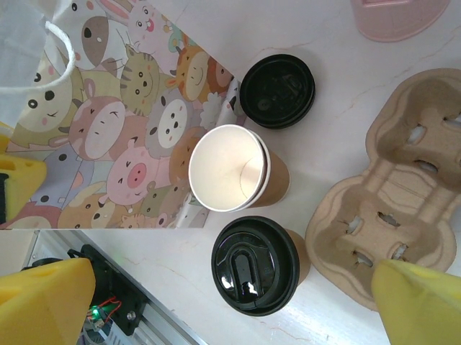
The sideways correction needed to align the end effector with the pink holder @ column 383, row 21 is 15.1 centimetres to the right.
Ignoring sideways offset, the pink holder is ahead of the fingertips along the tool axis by 25.3 centimetres.
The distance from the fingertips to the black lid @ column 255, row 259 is 15.8 centimetres.
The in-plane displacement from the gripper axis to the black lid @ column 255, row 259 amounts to 2.0 centimetres to the right and 10.5 centimetres down.
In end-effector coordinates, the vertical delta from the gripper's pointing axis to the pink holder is 8.2 centimetres up.
